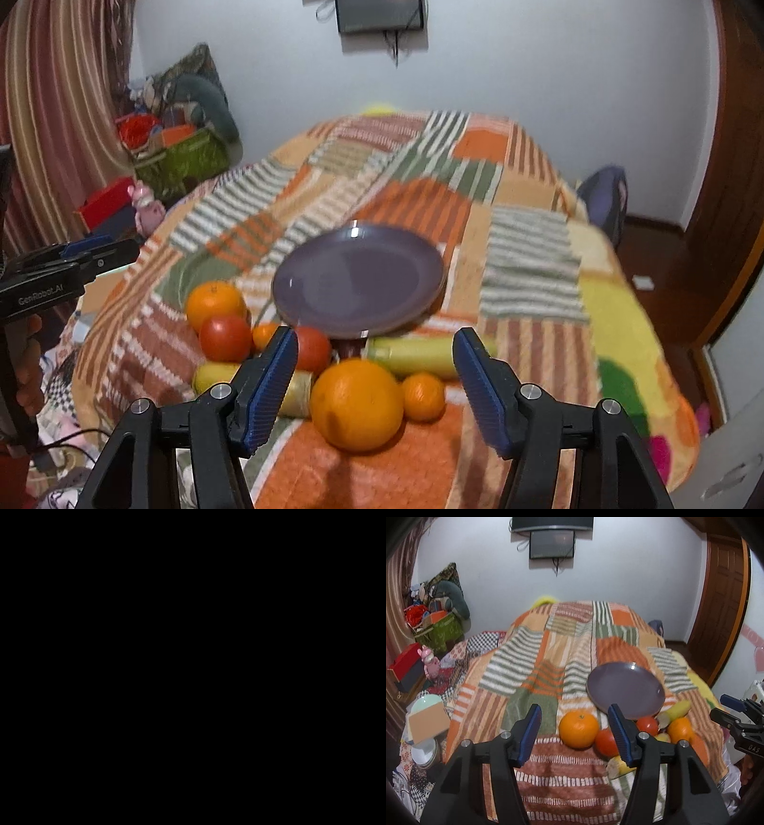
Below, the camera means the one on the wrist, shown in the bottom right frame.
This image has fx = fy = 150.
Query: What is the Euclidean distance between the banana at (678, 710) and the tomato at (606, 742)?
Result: Approx. 7.4 in
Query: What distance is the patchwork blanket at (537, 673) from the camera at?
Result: Approx. 13.3 in
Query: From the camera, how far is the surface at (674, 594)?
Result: Approx. 53.9 in
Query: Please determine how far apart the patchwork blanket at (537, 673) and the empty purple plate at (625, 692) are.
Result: Approx. 8.4 in
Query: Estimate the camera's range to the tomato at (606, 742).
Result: Approx. 7.3 in
